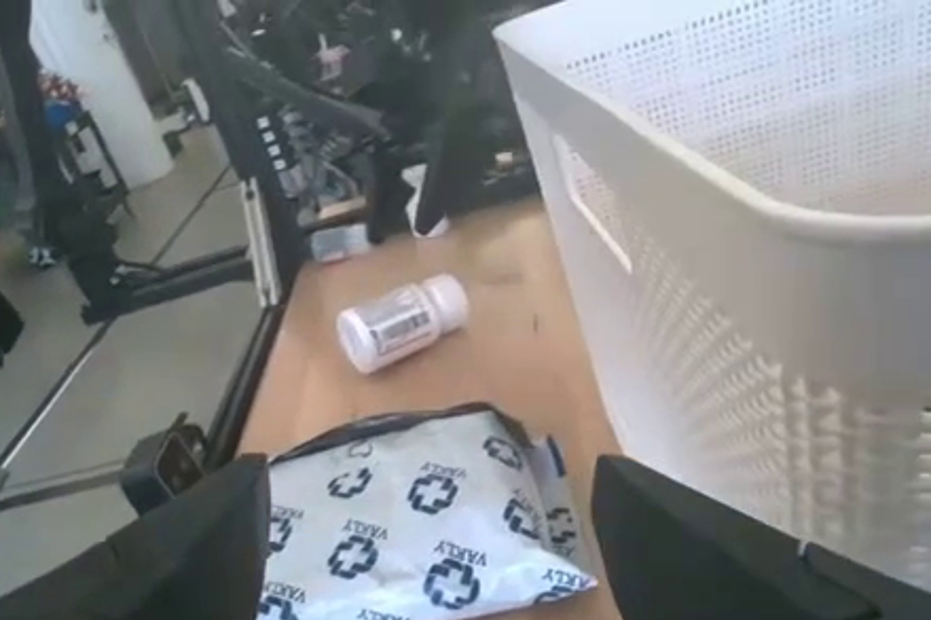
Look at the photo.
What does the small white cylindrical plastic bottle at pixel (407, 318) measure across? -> My estimate is 5 cm.
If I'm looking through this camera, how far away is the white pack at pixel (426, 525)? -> I'd say 31 cm.
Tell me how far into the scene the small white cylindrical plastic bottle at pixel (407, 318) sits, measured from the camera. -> That's 52 cm.
